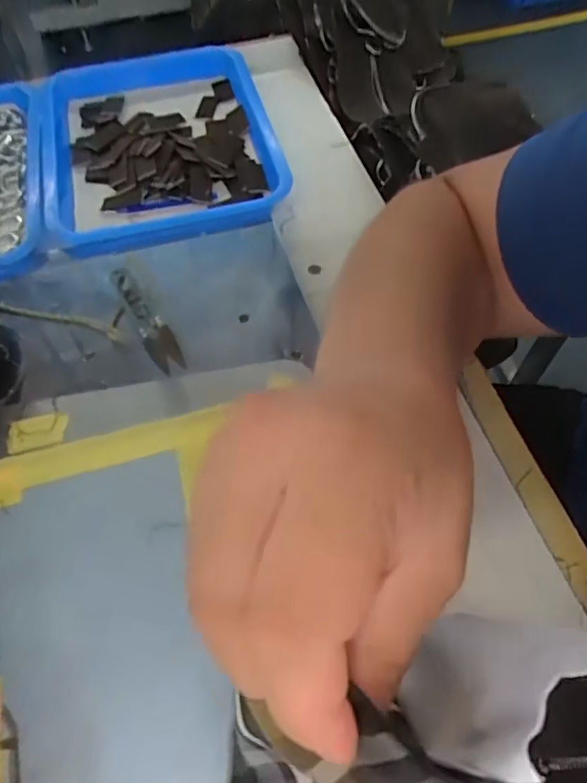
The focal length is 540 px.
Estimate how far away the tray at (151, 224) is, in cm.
55.9
